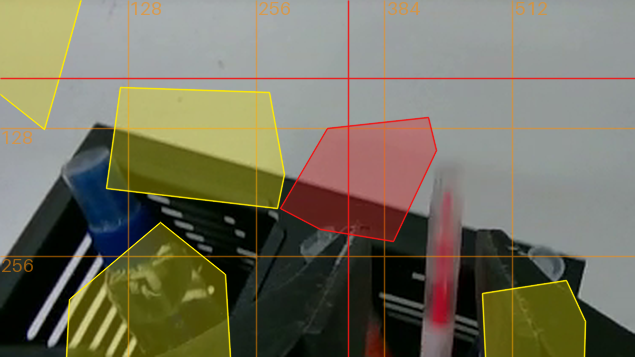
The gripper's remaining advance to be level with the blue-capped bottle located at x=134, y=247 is 4.6cm.
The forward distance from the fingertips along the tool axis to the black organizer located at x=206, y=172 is 6.6cm.
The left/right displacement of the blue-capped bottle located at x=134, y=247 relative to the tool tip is 10.2cm to the left.
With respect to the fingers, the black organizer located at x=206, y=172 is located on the left.
